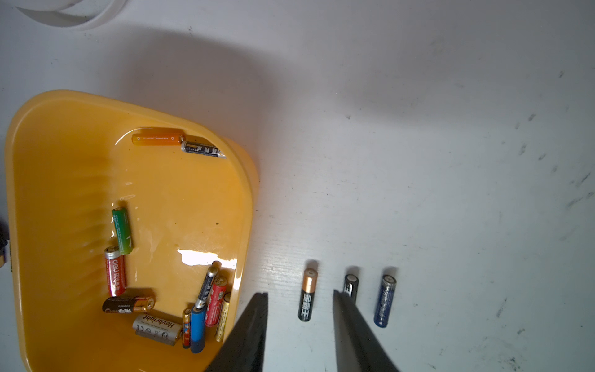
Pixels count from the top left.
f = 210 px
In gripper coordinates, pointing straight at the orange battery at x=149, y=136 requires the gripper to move up.
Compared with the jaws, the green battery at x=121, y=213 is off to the left.
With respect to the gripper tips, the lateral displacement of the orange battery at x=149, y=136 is 5.1 inches left.
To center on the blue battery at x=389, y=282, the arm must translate right.
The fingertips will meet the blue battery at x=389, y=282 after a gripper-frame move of 3.4 inches right, 3.0 inches down and 3.0 inches forward.
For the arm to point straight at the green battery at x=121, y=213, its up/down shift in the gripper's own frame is 0.9 inches down.
